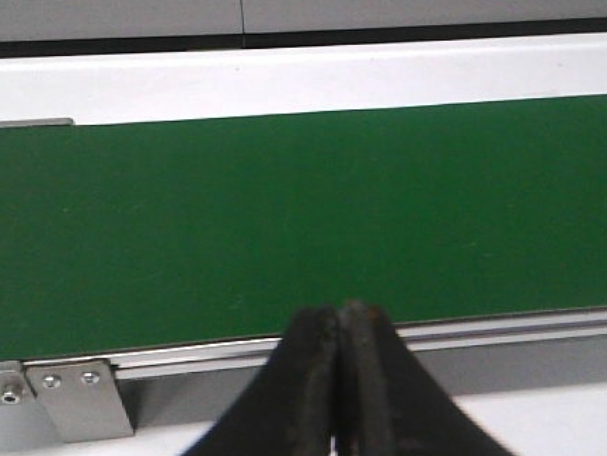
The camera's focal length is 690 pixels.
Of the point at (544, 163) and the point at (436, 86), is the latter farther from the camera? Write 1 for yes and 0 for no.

1

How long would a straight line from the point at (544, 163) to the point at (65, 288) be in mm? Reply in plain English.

253 mm

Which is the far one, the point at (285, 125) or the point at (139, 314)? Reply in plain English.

The point at (285, 125), by depth.

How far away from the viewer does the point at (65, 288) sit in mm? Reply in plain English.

Around 321 mm.

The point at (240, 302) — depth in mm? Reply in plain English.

I'd estimate 315 mm.

